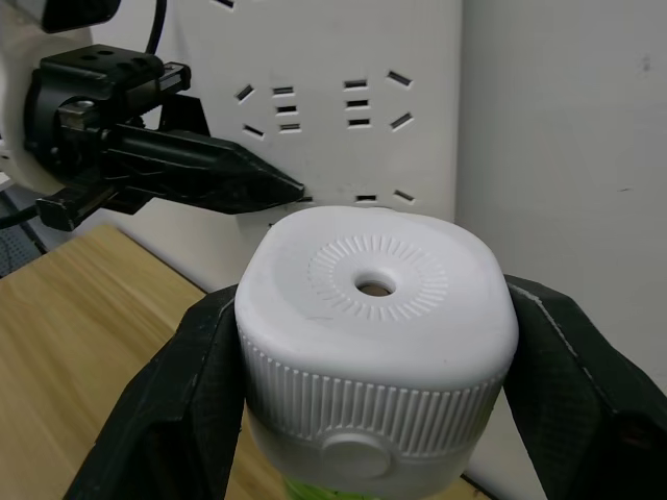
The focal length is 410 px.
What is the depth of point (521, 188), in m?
0.166
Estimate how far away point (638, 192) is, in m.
0.142
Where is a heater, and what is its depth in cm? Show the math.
Location: (375, 333)
Endpoints: (238, 328), (506, 375)
Apparent size = √((506 - 238)² + (375 - 328)²) = 272 px
True size ≈ 4.9 cm
Distance = focal length × true size / apparent size = 410 × 4.9 / 272 = 7.4 cm
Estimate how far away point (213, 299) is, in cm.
8.6
